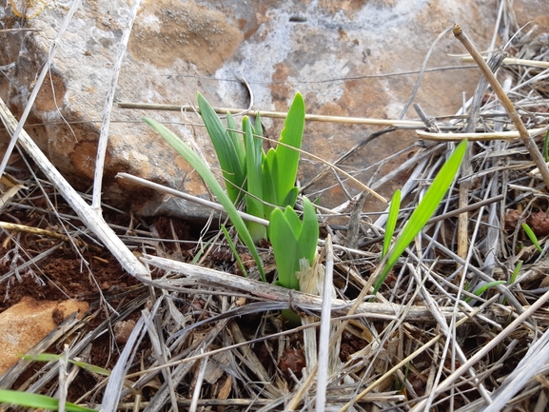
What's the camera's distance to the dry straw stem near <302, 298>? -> ~327 mm
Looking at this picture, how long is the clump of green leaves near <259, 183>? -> ~98 mm
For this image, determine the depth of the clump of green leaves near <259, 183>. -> ~357 mm
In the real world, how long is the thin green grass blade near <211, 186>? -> ~85 mm
